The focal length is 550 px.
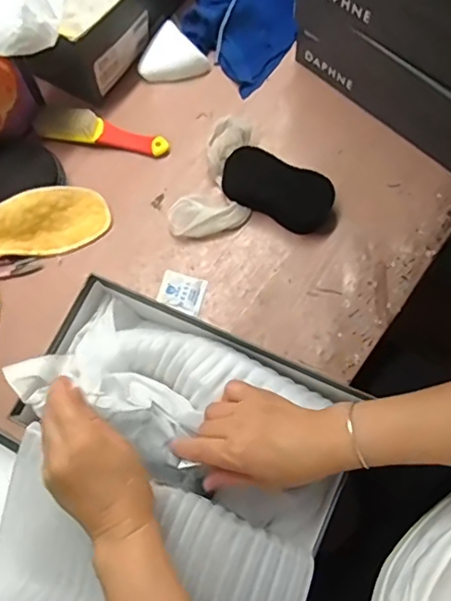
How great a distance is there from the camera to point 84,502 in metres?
0.39

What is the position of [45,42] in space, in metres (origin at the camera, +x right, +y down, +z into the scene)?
(-0.176, -0.252, 0.589)

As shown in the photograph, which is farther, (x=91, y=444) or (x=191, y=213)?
(x=191, y=213)

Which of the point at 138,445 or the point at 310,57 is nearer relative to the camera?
the point at 138,445

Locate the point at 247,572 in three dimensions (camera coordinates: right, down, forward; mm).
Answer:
(17, 219, 416)

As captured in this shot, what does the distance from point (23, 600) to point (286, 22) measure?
713mm

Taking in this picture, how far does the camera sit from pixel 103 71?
0.69 meters

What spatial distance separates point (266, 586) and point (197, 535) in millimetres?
69

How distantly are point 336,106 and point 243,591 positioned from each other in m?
0.57

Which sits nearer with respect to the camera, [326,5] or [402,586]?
[402,586]

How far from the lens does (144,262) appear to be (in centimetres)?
64.1

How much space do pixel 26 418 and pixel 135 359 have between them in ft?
0.37

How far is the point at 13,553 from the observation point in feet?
1.54

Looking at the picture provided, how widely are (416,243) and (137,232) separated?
1.056ft

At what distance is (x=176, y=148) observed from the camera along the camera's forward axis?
0.70 meters

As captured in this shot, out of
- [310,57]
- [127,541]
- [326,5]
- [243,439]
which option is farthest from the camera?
[310,57]

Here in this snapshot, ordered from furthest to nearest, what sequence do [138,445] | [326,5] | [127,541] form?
1. [326,5]
2. [138,445]
3. [127,541]

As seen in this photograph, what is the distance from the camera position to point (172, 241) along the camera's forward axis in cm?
64.8

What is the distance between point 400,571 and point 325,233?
0.37m

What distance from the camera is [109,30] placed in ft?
2.50

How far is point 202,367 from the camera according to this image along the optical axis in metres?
0.51

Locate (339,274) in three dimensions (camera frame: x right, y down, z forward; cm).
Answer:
(13.0, -2.8, 62.2)

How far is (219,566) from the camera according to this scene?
418 millimetres
